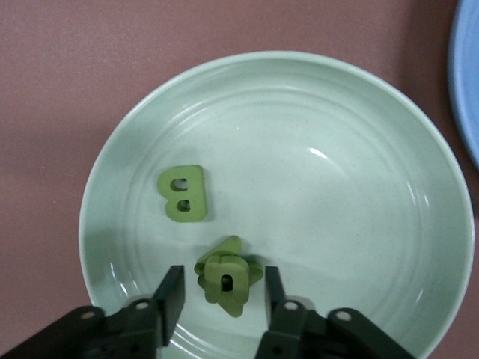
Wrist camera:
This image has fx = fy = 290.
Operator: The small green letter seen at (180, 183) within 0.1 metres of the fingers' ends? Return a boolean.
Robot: True
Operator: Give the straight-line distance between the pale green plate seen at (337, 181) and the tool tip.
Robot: Around 0.089 metres.
